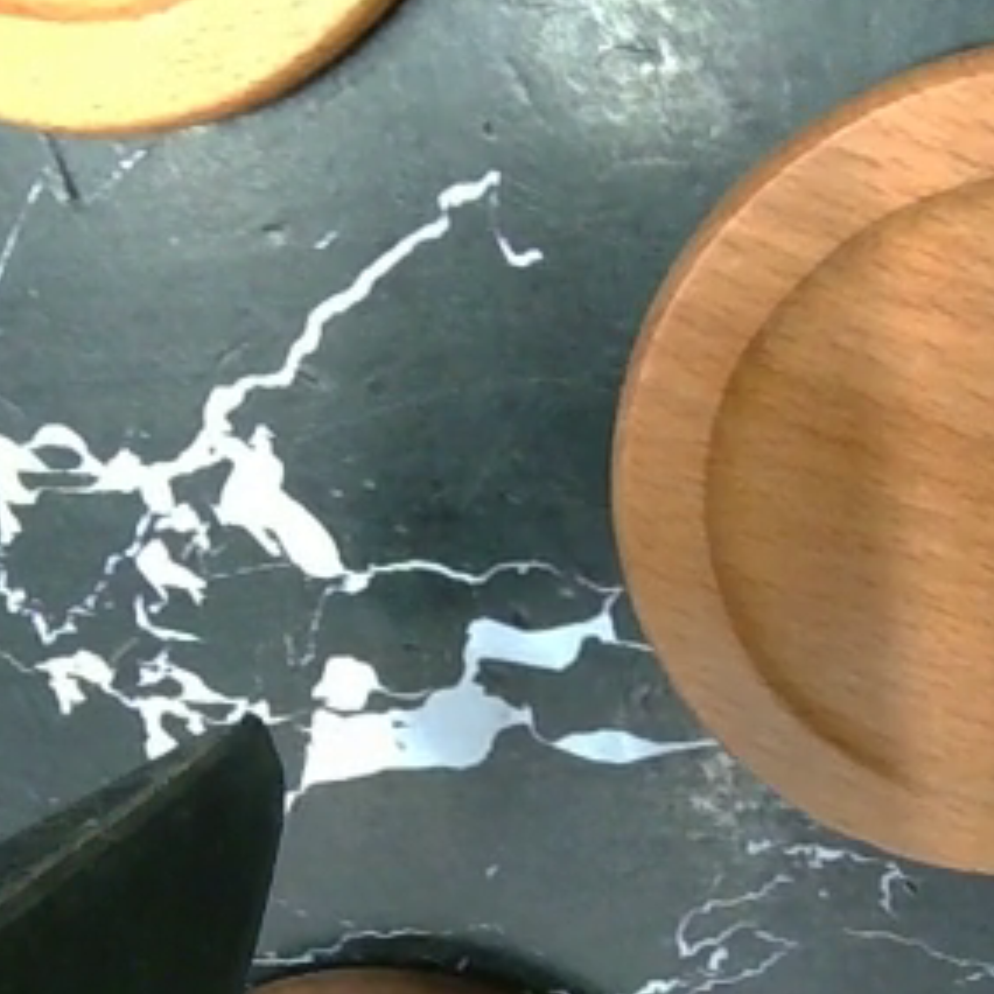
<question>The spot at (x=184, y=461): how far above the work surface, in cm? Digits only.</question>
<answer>0.0</answer>
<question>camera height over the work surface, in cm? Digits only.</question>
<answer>14.0</answer>
